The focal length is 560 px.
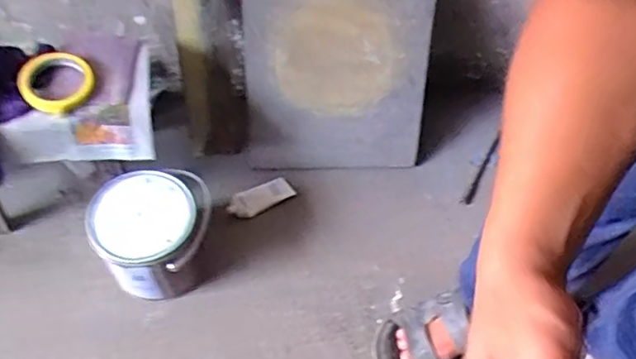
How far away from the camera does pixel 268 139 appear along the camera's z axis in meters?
1.00

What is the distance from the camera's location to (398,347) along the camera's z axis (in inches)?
34.54

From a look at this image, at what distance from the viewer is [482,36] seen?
1.12 meters

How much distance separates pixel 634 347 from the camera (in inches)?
31.01

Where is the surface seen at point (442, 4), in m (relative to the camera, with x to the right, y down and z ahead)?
(0.211, -0.297, 0.960)

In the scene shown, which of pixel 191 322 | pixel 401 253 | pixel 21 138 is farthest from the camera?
pixel 401 253

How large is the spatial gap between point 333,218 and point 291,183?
100mm

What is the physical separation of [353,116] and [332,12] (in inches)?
7.65

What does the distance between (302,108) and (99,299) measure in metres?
0.46

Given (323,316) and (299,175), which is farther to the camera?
(299,175)

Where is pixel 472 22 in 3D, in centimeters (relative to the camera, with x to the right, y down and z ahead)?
(29.7, -30.2, 109.0)

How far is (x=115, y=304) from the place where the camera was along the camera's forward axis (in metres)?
0.91

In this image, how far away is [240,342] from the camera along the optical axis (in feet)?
2.93

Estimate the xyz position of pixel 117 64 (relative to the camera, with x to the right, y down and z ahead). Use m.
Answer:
(-0.331, -0.190, 0.932)

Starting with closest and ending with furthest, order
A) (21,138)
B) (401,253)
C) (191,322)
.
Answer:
(21,138), (191,322), (401,253)

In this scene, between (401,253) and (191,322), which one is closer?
(191,322)

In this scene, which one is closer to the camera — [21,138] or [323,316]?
[21,138]

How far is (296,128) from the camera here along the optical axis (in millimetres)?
1001

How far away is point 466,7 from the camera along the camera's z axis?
1052mm

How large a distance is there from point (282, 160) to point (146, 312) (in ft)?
1.14

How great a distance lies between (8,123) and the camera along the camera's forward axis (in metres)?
0.78

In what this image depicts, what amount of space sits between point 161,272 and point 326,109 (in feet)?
1.28

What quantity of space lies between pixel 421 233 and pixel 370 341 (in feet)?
0.73
